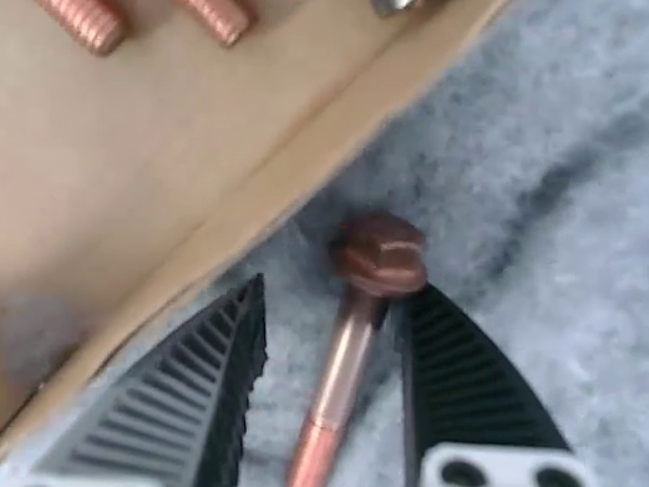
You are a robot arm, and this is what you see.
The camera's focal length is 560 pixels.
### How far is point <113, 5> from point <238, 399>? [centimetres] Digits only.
7.7

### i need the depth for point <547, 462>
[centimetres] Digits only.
7.6

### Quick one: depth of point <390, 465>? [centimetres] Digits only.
13.6

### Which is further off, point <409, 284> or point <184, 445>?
point <409, 284>

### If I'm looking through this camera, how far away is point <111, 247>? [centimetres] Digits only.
12.3

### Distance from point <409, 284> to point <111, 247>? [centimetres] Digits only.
6.5

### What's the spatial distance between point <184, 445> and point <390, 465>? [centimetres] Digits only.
6.9

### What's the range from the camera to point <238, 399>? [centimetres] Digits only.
10.0

